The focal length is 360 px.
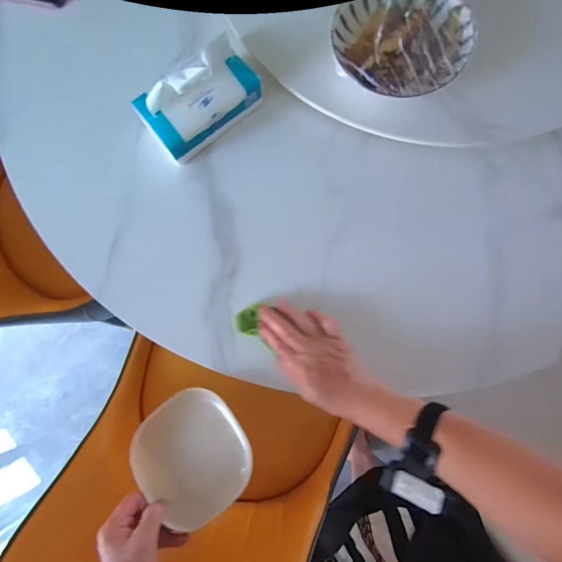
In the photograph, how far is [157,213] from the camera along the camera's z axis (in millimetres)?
535

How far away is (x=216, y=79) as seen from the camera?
1.567ft

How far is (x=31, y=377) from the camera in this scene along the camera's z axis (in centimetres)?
135.7

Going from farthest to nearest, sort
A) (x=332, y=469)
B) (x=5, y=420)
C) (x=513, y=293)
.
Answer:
(x=5, y=420), (x=332, y=469), (x=513, y=293)

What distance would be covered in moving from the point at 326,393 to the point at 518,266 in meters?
0.311

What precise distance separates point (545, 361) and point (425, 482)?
0.235 m

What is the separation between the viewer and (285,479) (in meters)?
0.786

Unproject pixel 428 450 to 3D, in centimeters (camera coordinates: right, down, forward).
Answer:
(14.5, 16.7, 35.6)

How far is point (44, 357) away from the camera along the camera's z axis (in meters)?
1.304

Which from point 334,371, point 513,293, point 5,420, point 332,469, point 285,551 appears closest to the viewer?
point 334,371

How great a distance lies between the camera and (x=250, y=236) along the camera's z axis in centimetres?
51.6

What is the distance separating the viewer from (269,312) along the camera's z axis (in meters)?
0.479

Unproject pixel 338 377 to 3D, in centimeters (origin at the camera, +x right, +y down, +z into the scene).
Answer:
(6.9, 11.5, 43.1)

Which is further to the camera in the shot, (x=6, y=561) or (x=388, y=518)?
(x=388, y=518)

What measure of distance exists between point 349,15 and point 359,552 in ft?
2.765

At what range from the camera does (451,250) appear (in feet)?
1.615

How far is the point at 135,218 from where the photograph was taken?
537 mm

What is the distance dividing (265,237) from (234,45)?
0.939ft

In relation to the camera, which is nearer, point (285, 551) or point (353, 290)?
point (353, 290)

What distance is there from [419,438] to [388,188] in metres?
0.322

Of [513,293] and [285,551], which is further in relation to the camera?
[285,551]

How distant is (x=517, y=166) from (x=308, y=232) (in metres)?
0.304

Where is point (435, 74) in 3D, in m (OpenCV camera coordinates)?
(0.198, -0.264, 0.464)
